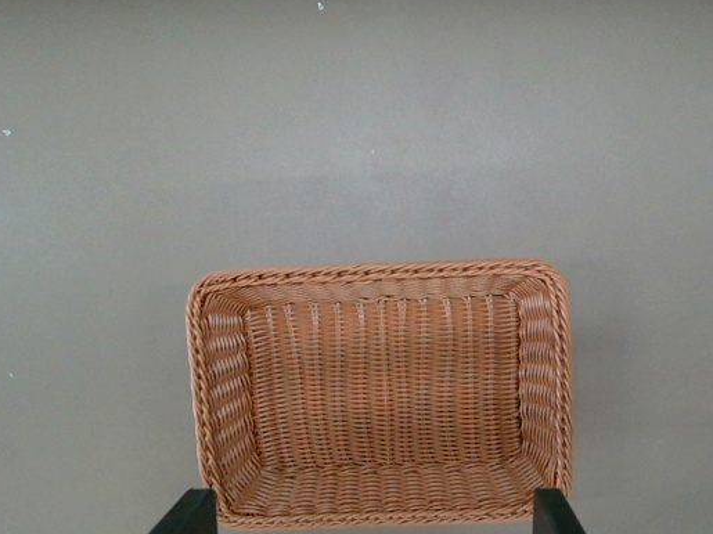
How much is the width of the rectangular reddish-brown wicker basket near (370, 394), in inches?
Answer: 9.5
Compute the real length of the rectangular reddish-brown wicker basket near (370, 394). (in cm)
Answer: 34.0
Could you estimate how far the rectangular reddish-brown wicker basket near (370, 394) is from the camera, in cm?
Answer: 54.6
